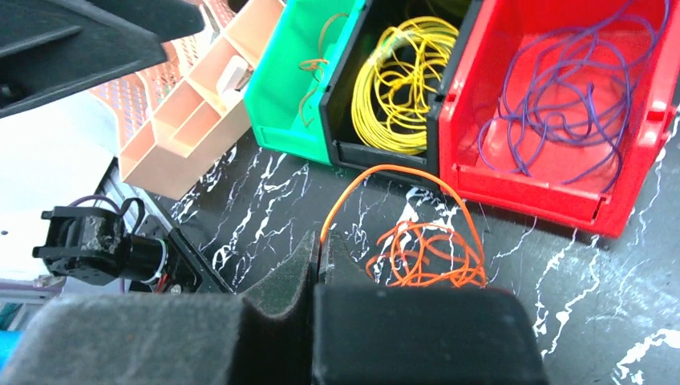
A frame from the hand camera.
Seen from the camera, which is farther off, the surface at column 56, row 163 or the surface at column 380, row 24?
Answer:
surface at column 56, row 163
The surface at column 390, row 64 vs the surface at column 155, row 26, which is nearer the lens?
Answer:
surface at column 155, row 26
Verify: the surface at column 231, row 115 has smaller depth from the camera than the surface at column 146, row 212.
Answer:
Yes
